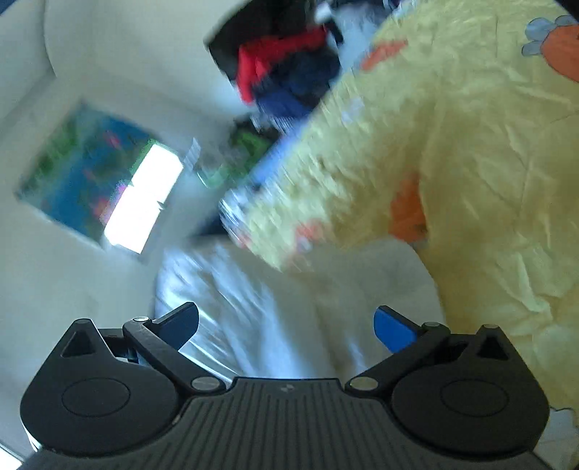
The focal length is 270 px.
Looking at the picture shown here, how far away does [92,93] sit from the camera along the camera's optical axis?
6.782 feet

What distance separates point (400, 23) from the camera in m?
0.401

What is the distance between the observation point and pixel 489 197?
160mm

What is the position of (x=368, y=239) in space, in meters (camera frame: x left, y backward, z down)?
(-0.089, -0.277, -0.001)

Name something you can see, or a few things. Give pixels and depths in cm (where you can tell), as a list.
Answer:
- jacket (253,318)
- quilt (470,163): 18.5 cm

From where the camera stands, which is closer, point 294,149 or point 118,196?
point 294,149

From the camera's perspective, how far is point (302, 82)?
4.170 ft

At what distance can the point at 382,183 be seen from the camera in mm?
293

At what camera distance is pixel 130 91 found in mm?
2305

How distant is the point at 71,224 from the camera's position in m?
1.822

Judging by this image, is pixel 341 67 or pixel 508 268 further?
pixel 341 67

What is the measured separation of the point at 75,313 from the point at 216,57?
7.466 feet

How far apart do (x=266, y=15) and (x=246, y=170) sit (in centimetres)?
127.2

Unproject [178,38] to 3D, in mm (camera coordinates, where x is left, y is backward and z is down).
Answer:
(949, -1770, -1811)

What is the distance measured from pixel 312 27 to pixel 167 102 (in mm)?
1992

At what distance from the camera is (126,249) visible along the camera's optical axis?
2.055 meters

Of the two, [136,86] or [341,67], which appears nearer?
[341,67]

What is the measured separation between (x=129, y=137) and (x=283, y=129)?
1700mm
